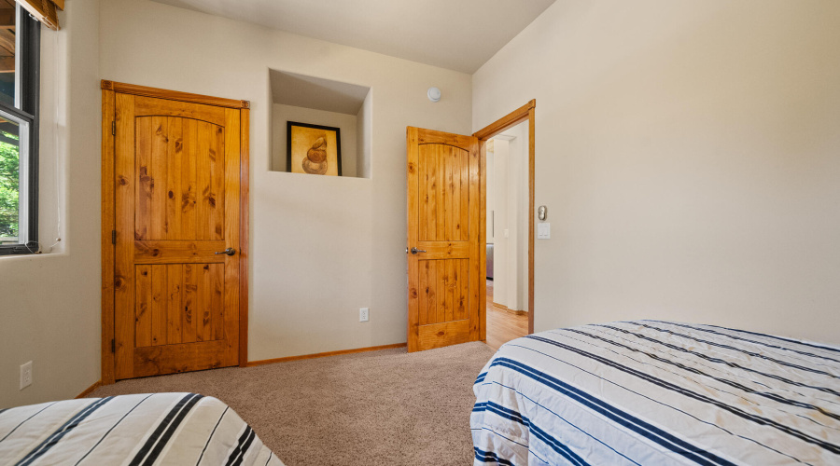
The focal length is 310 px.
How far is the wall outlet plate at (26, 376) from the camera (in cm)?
156.3
